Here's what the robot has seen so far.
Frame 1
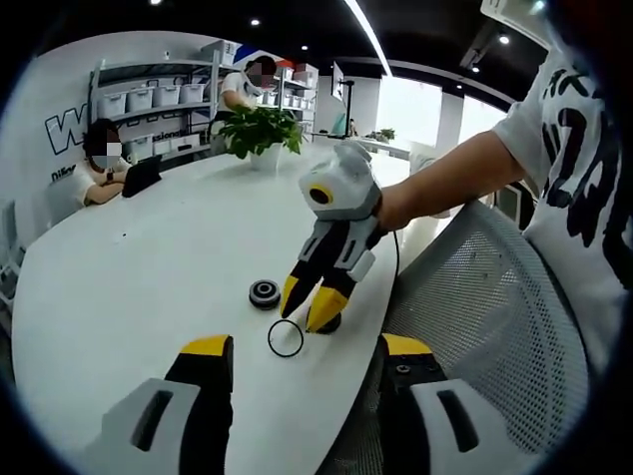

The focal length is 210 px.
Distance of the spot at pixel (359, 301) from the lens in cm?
approx. 30 cm

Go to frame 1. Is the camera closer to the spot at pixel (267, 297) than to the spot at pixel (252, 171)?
yes

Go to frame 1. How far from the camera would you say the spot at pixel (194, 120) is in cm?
approx. 227 cm

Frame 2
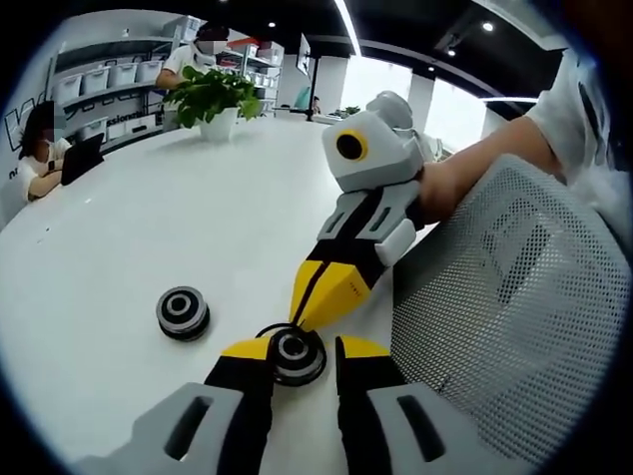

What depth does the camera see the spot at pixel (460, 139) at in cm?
approx. 399 cm

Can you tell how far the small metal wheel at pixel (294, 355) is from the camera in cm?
approx. 12 cm

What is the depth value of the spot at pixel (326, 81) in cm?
approx. 436 cm

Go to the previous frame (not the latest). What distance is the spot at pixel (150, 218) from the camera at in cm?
approx. 45 cm

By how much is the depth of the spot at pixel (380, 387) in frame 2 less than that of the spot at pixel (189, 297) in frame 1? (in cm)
20 cm

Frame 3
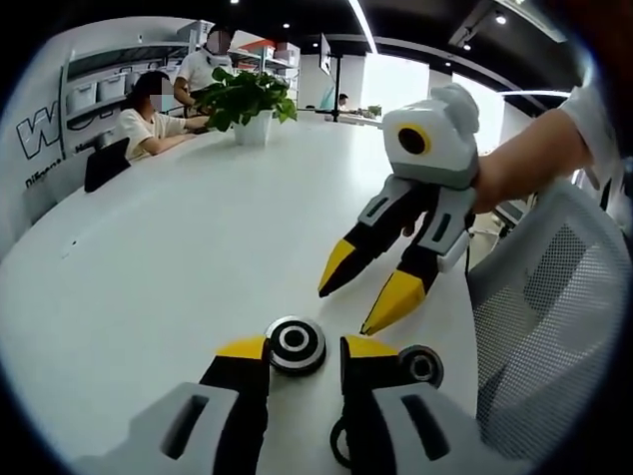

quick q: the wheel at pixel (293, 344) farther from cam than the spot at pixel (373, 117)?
no

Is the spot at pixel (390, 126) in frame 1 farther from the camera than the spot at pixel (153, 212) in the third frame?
yes

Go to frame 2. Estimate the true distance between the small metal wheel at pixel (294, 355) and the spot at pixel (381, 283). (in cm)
approx. 13 cm

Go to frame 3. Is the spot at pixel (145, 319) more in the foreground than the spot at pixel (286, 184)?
yes

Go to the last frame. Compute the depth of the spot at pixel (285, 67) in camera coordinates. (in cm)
approx. 334 cm

